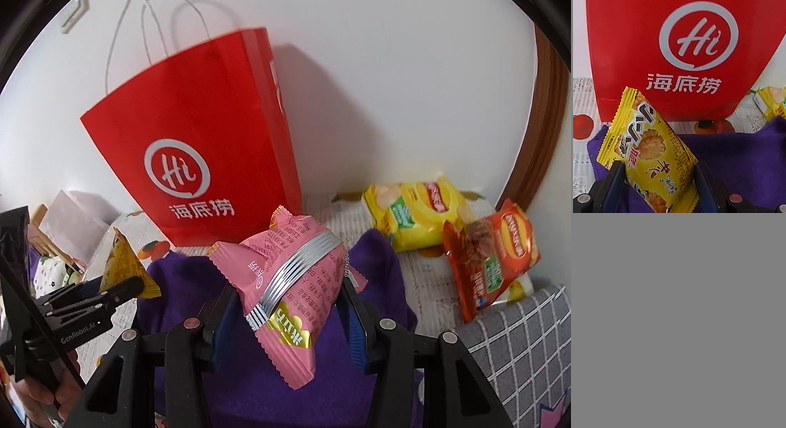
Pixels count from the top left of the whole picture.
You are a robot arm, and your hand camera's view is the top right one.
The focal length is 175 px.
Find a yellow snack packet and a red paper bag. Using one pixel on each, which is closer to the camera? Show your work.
Yellow snack packet: at (651, 153), depth ≈ 9.5 cm
Red paper bag: at (685, 17), depth ≈ 13.8 cm
Depths: 9.5 < 13.8
Closer: yellow snack packet
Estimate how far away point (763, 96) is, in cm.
33.1
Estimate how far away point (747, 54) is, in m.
0.178
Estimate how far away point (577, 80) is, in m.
0.313
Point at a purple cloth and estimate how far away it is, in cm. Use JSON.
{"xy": [747, 165], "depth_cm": 24.6}
